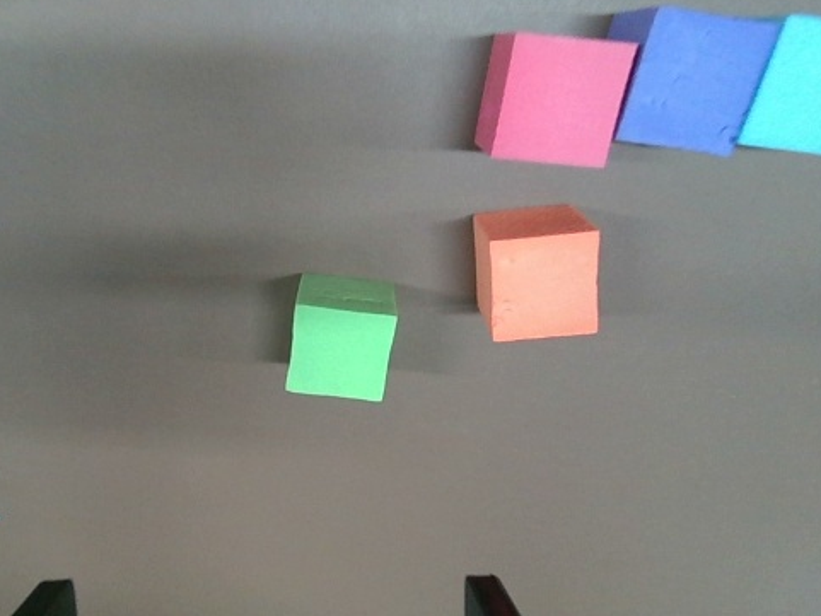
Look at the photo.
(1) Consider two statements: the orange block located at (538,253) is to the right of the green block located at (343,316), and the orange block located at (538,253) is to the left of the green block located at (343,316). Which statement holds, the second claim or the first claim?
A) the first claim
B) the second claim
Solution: A
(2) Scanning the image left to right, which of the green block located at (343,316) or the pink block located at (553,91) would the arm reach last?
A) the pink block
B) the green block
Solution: A
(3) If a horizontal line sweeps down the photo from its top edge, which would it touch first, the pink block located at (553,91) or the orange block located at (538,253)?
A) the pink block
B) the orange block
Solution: A
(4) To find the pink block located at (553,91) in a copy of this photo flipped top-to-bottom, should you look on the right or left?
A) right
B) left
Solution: A
